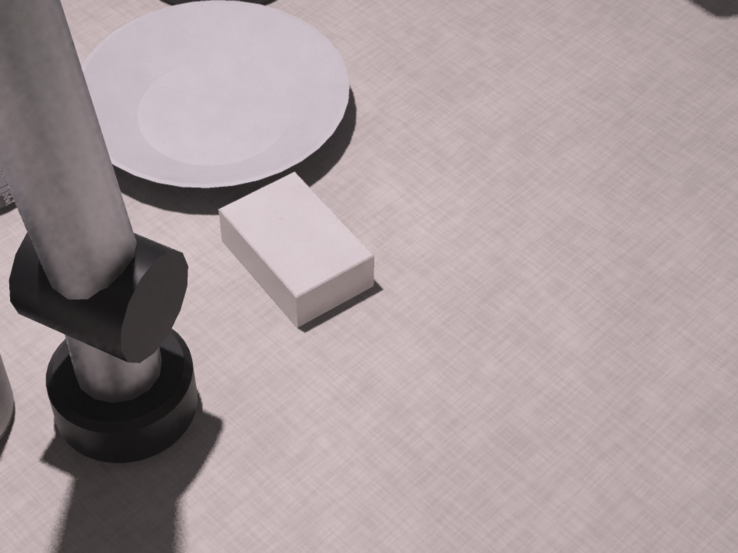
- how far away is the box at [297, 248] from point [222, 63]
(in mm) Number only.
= 187
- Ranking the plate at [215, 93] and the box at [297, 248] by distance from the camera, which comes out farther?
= plate
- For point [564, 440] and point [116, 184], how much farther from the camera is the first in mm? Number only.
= 124
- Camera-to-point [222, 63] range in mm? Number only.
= 874
